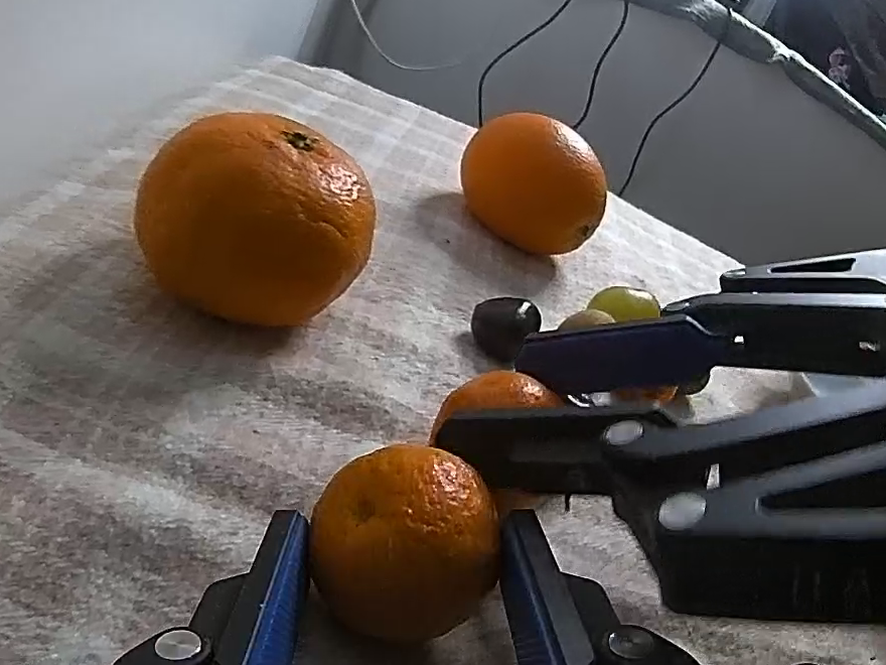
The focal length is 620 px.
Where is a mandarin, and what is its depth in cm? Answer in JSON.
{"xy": [404, 539], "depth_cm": 10.9}
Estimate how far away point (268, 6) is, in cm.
40.3
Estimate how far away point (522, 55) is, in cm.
59.4
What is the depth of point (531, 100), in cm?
62.1
